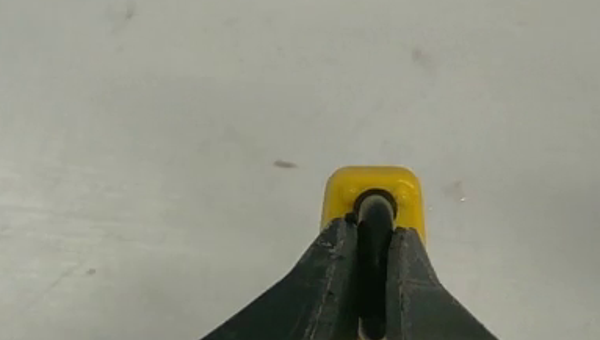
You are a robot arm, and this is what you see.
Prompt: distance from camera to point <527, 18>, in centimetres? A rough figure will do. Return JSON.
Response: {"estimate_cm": 51}

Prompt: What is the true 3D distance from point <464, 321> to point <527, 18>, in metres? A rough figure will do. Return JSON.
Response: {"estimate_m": 0.47}

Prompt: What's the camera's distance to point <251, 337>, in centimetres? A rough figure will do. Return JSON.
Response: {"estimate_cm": 9}

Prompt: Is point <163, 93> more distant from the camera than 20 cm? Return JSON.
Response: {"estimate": true}

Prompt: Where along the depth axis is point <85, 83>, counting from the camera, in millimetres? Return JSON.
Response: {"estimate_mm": 392}

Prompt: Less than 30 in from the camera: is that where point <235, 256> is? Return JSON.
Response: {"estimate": true}

